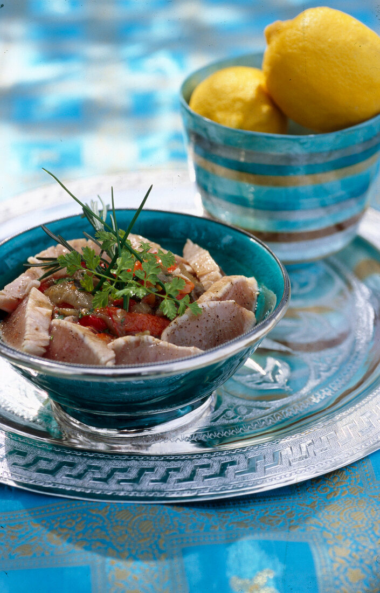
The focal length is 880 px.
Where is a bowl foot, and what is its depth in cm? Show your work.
Pixel: (132, 421)
Edges: (60, 425), (213, 408)
Apparent span = √((213 − 60)² + (425 − 408)²) = 154 px
Actual span ≈ 8.5 cm
Distance from the camera = focal length × actual span ÷ apparent span = 880 × 8.5 ÷ 154 = 48.6 cm
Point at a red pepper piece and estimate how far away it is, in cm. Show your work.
Pixel: (137, 323)
Edges: (112, 320), (167, 325)
Apparent span = √((167 − 112)² + (325 − 320)²) = 55 px
Actual span ≈ 3.0 cm
Distance from the camera = focal length × actual span ÷ apparent span = 880 × 3.0 ÷ 55 = 48.0 cm
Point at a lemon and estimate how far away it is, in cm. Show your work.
Pixel: (237, 100)
Edges: (197, 86), (285, 118)
Apparent span = √((285 − 197)² + (118 − 86)²) = 94 px
Actual span ≈ 6.1 cm
Distance from the camera = focal length × actual span ÷ apparent span = 880 × 6.1 ÷ 94 = 57.1 cm
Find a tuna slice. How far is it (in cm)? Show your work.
Pixel: (209, 325)
Edges: (161, 336), (254, 315)
Apparent span = √((254 − 161)² + (336 − 315)²) = 95 px
Actual span ≈ 5.1 cm
Distance from the camera = focal length × actual span ÷ apparent span = 880 × 5.1 ÷ 95 = 47.2 cm
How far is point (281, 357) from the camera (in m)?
0.55
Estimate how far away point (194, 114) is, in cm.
57.9
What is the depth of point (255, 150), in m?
0.56
